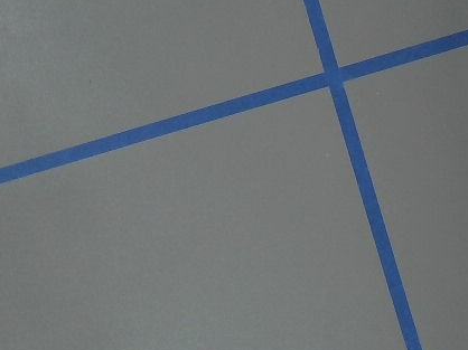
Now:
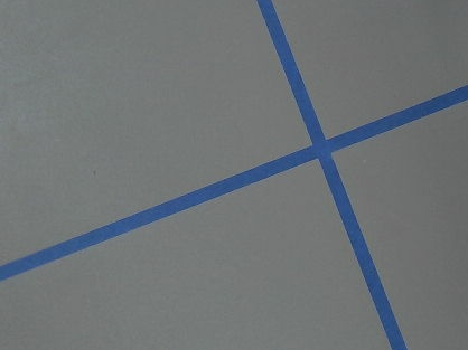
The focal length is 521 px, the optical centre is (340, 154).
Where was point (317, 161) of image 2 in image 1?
[327, 90]
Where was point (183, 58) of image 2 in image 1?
out of view
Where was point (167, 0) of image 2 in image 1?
out of view
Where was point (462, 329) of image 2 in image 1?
[462, 274]
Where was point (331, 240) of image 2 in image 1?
[336, 174]
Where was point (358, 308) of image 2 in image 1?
[358, 244]
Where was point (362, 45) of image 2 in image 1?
out of view
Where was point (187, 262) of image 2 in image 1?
[183, 183]
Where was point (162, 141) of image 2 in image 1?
[165, 54]
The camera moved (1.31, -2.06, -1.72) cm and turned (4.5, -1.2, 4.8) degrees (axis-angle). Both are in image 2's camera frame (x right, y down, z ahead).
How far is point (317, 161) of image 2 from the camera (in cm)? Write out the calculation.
In image 1: (327, 90)
Lens distortion: small
With the camera's turn undone = (327, 90) rotated by (-4.5, 1.2, -4.8) degrees = (334, 132)
Disparity in y = 132 - 161 = -29 px
Pixels from centre = 132 - 154 = -22 px
Depth = (focal length * move down - pixels from centre * move ahead) / disparity = (521 * (-2.06) - (-22) * (-1.72)) / (-29) = (-1073.26 - 37.84) / (-29) = -1111.1 / (-29) = 38.3 cm
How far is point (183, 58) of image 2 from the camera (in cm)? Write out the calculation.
In image 1: out of view, so can't triangulate
Estimated depth: about 38.4 cm
